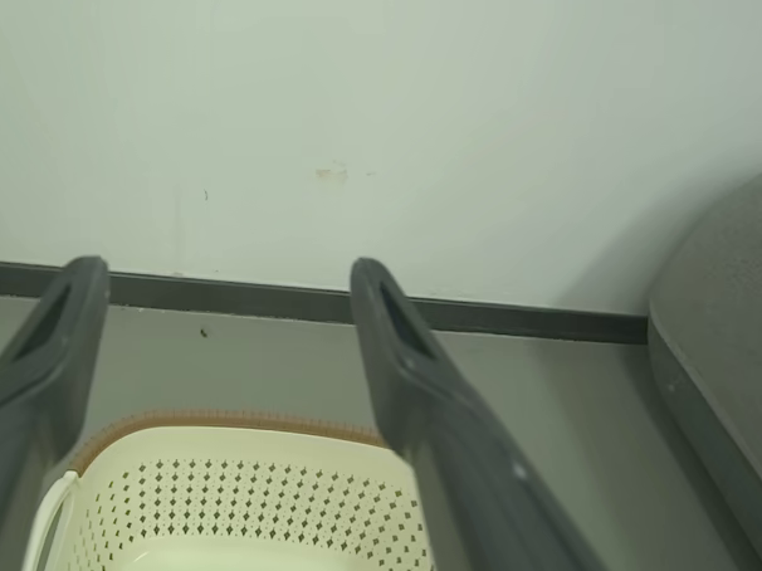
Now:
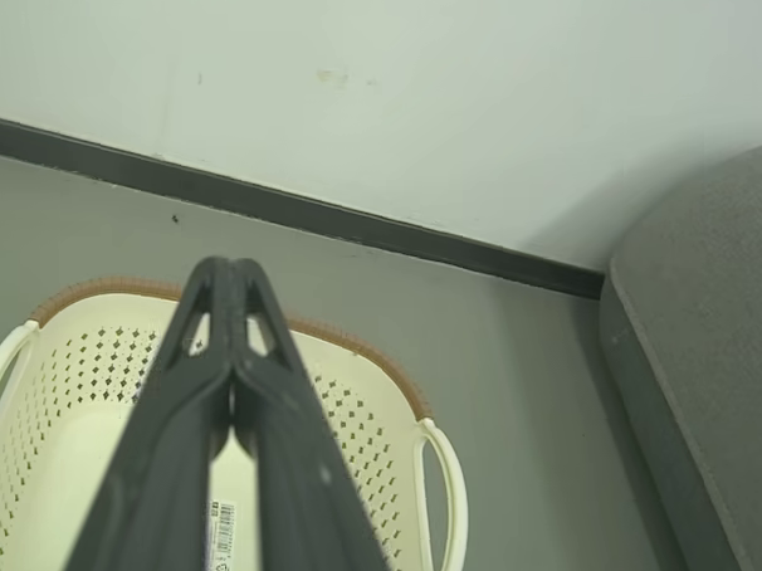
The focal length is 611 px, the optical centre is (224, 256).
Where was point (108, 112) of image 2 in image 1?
[123, 242]
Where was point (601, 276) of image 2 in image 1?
[644, 320]
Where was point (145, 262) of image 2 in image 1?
[179, 388]
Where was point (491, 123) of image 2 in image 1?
[494, 192]
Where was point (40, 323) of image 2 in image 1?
[79, 472]
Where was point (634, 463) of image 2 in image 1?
[723, 515]
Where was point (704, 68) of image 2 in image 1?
[693, 105]
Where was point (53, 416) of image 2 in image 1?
[106, 560]
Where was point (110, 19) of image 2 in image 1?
[111, 160]
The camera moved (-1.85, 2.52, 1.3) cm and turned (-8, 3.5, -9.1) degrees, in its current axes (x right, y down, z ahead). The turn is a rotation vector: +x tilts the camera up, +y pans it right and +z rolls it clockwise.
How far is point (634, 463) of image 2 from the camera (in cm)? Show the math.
In image 1: (723, 515)
Lens distortion: too large to triangulate
Estimated depth ~ 66.0 cm
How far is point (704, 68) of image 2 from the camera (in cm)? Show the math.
In image 1: (693, 105)
Lens distortion: too large to triangulate
Estimated depth ~ 57.5 cm
